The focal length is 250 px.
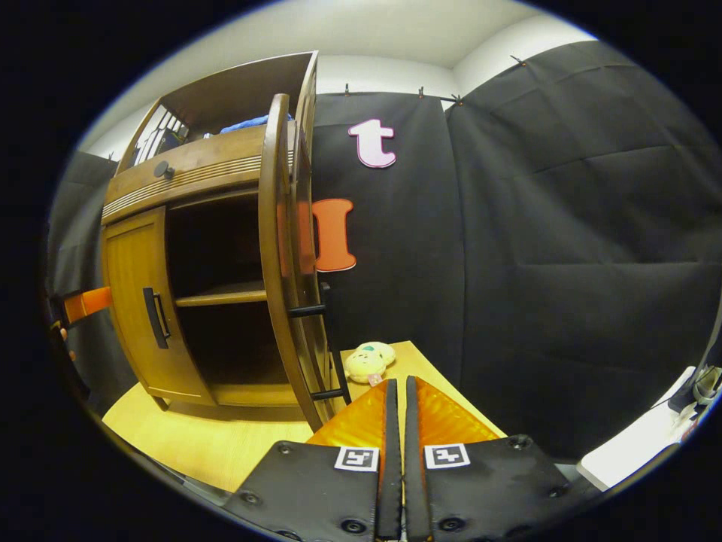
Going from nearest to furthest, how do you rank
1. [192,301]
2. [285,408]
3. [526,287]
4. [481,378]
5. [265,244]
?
[265,244] → [192,301] → [285,408] → [526,287] → [481,378]

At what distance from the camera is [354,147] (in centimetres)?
95.9

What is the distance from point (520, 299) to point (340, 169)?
948 millimetres

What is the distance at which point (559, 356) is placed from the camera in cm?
53.9

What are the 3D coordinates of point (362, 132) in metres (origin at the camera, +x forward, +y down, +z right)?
(0.944, -0.722, -0.019)

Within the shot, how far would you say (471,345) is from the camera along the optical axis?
0.984 meters

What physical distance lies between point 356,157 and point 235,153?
2.290 ft

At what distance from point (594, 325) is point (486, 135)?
38.01 inches

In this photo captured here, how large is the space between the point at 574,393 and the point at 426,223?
0.982 metres

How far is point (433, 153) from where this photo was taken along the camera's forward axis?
0.986 meters

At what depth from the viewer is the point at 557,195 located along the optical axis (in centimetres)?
53.9

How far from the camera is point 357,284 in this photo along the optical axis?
1.046 m

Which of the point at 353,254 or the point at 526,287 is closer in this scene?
the point at 526,287

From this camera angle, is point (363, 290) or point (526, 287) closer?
point (526, 287)

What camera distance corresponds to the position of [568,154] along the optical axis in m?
0.451

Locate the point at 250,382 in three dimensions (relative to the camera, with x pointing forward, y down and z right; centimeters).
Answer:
(58.2, 35.8, -33.5)

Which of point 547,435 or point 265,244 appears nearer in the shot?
point 265,244

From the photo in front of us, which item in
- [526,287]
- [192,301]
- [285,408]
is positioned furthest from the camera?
[526,287]

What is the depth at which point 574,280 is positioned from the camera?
0.508m

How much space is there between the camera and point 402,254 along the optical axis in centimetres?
103.3

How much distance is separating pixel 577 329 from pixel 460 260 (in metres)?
0.632

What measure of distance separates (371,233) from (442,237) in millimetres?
322

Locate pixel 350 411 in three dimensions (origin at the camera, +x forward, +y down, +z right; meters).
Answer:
(0.098, 0.077, -0.007)
